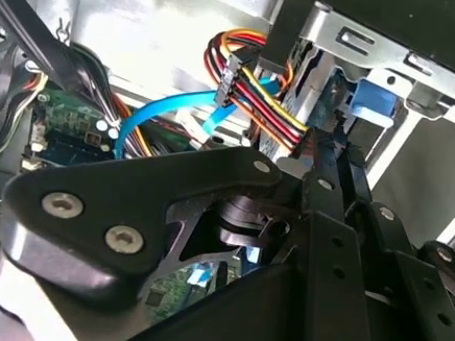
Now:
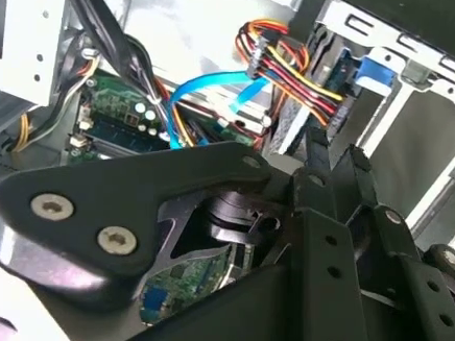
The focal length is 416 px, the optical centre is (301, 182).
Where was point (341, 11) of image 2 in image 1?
[332, 24]
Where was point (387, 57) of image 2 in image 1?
[390, 80]
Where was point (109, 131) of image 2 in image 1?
[66, 153]
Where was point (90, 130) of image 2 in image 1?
[43, 153]
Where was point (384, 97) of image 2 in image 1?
[385, 128]
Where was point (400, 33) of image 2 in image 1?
[408, 52]
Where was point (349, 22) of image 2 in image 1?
[342, 37]
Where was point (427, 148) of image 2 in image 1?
[431, 173]
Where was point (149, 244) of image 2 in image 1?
on the gripper
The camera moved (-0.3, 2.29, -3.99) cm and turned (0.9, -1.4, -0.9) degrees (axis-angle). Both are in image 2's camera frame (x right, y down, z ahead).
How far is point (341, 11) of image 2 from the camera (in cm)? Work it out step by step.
Same point in image 1: (332, 24)
Lens distortion: small
Corrected for the turn = (332, 24) rotated by (-0.9, 1.4, 0.9) degrees = (344, 32)
Shift in y = 32 - 11 = 21 px
Pixels from centre = 32 - 182 = -150 px
Depth = (focal length × move down - pixels from centre × move ahead) / shift = (416 × 2.29 - (-150) × (-3.99)) / 21 = (952.64 - 598.5) / 21 = 354.14 / 21 = 16.9 cm
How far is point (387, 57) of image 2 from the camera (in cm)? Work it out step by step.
Same point in image 1: (390, 80)
Lens distortion: small
Corrected for the turn = (390, 80) rotated by (-0.9, 1.4, 0.9) degrees = (402, 88)
Shift in y = 88 - 57 = 31 px
Pixels from centre = 88 - 182 = -94 px
Depth = (focal length × move down - pixels from centre × move ahead) / shift = (416 × 2.29 - (-94) × (-3.99)) / 31 = (952.64 - 375.06) / 31 = 577.58 / 31 = 18.6 cm
